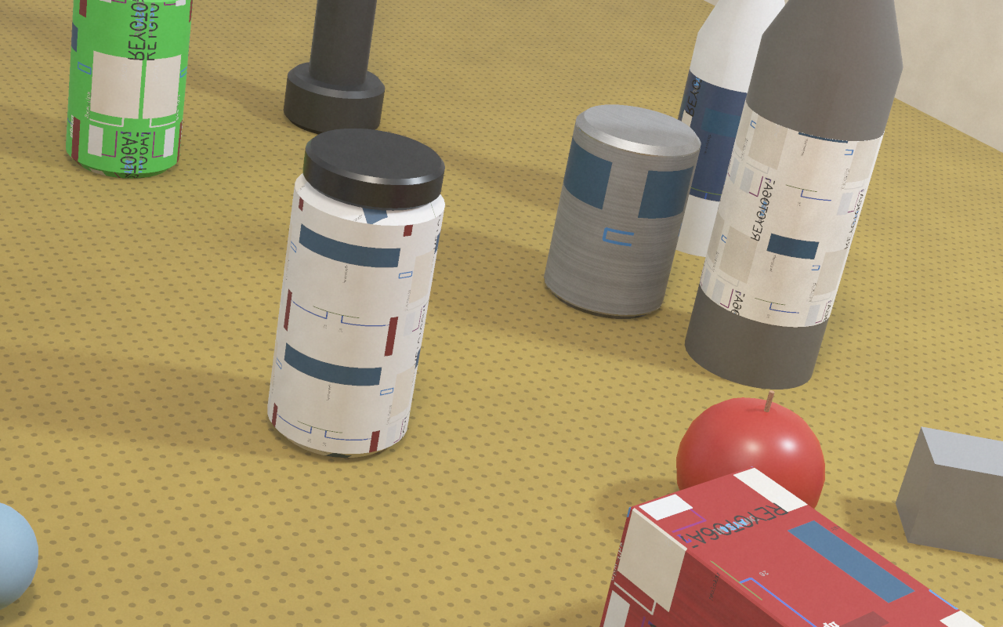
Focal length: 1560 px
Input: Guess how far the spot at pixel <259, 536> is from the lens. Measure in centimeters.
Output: 66.8 cm
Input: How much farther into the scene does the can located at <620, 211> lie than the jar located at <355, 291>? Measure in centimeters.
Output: 19.9 cm
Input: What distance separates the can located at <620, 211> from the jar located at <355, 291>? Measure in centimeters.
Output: 24.4 cm
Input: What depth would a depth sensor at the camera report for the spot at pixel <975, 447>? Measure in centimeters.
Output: 75.7 cm
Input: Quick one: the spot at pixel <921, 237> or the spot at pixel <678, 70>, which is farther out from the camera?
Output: the spot at pixel <678, 70>
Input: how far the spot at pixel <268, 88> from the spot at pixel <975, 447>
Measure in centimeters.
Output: 63.4 cm
